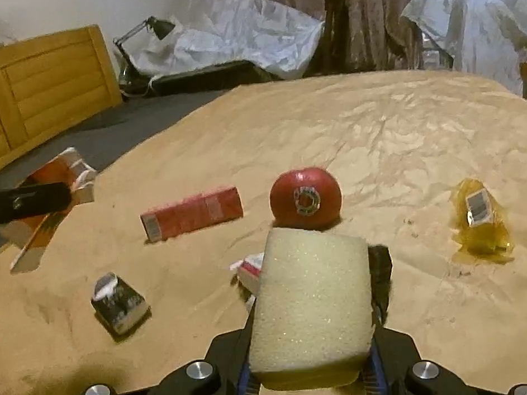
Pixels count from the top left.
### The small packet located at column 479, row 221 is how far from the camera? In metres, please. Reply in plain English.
Relative to the camera, the small packet located at column 479, row 221 sits at a depth of 0.294 metres.

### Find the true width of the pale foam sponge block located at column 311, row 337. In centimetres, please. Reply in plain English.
The pale foam sponge block located at column 311, row 337 is roughly 3.3 centimetres across.

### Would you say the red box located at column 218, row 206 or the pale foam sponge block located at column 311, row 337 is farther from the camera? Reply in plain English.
Between the red box located at column 218, row 206 and the pale foam sponge block located at column 311, row 337, the object deeper in the scene is the red box.

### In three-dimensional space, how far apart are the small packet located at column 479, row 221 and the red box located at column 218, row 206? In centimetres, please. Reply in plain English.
The vector from the small packet located at column 479, row 221 to the red box located at column 218, row 206 has a length of 29.0 centimetres.

